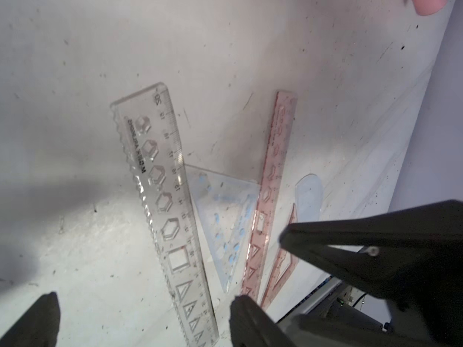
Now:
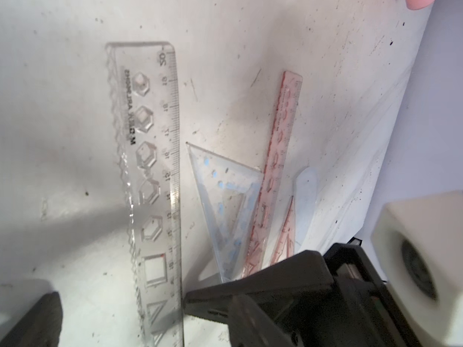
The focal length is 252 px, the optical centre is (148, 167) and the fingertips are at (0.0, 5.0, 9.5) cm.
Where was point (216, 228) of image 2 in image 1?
[214, 236]
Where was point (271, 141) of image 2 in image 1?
[267, 155]
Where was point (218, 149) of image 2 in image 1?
[212, 167]
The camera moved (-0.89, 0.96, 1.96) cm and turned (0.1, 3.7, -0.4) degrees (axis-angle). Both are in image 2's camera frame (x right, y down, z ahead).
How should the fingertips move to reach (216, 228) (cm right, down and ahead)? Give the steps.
Same point in image 1: (214, 236)
Lens distortion: small
Without the rotation = (214, 236) rotated by (-0.1, -3.7, 0.4) degrees = (196, 236)
Parallax in x = 196 - 216 = -20 px
Pixels from centre = 196 - 148 = 48 px
Depth = (focal length * move right - pixels from centre * move ahead) / parallax = (252 * (-0.89) - 48 * 1.96) / (-20) = (-224.28 - 94.08) / (-20) = -318.36 / (-20) = 15.9 cm
Right of the camera = (x - centre x) * depth / focal length = (216 - 148) * 15.9 / 252 = 4.3 cm
Down from the camera = (y - centre y) * depth / focal length = (228 - 167) * 15.9 / 252 = 3.8 cm
From the fingertips = (right, down, depth) - fingertips = (4.3, 3.8, 15.9) - (0.0, 5.0, 9.5) = (4.3, -1.2, 6.4) cm
Would the fingertips close on that exact spot? no
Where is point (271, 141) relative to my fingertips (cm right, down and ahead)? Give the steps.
Same point in image 1: (267, 155)
Lens distortion: small
Without the rotation = (267, 155) rotated by (-0.1, -3.7, 0.4) degrees = (248, 157)
Parallax in x = 248 - 271 = -23 px
Pixels from centre = 248 - 148 = 100 px
Depth = (focal length * move right - pixels from centre * move ahead) / parallax = (252 * (-0.89) - 100 * 1.96) / (-23) = (-224.28 - 196) / (-23) = -420.28 / (-23) = 18.3 cm
Right of the camera ≈ 9.0 cm
Down from the camera ≈ -1.7 cm
From the fingertips = (right, down, depth) - fingertips = (9.0, -1.7, 18.3) - (0.0, 5.0, 9.5) = (9.0, -6.7, 8.8) cm
Would the fingertips close on that exact spot? no
